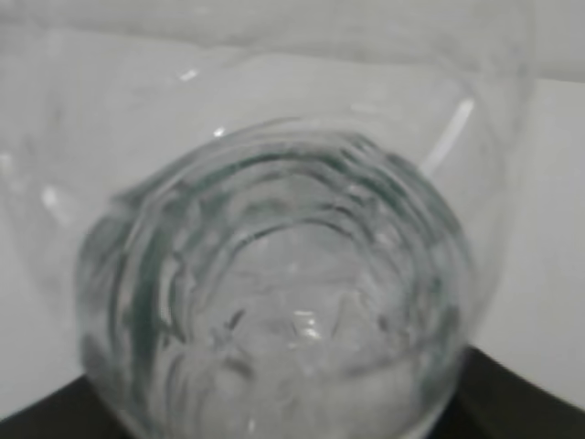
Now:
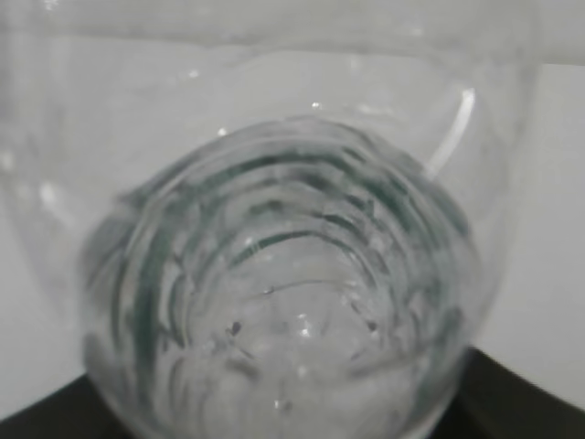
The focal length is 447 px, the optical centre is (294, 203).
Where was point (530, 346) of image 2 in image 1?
hidden
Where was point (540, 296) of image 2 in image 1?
[572, 354]
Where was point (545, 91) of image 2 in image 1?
[570, 111]
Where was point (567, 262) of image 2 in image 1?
out of view
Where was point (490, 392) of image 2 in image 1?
on the gripper
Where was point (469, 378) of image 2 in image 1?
on the gripper
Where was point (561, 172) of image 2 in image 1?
out of view
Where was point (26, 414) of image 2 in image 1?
on the gripper
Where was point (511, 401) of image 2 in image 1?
on the gripper
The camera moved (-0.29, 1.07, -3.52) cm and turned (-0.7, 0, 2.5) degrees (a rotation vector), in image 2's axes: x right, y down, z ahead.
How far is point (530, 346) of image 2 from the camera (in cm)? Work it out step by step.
Match in image 1: hidden, so can't triangulate
Estimated depth ~ 21.6 cm
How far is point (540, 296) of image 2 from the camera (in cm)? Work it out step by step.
Match in image 1: (572, 354)
Lens distortion: small
With the camera's turn undone = (572, 354) rotated by (0.7, 0, -2.5) degrees = (577, 336)
Parallax in y = 336 - 296 = 40 px
Pixels from centre = 336 - 203 = 133 px
Depth = (focal length * move down - pixels from centre * move ahead) / parallax = (447 * 1.07 - 133 * (-3.52)) / 40 = (478.29 - (-468.16)) / 40 = 946.45 / 40 = 23.7 cm
